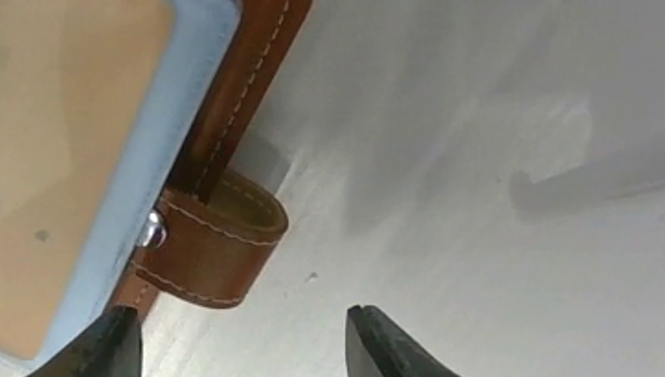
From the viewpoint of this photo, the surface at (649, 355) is 18.8 centimetres away.
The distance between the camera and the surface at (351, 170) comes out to 15.6 centimetres.
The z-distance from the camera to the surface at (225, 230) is 14.0 centimetres.
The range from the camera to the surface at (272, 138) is 15.2 centimetres.
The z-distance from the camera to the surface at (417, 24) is 14.1 centimetres.
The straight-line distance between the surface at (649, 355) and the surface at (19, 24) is 15.3 centimetres.
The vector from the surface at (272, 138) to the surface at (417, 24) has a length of 3.4 centimetres.
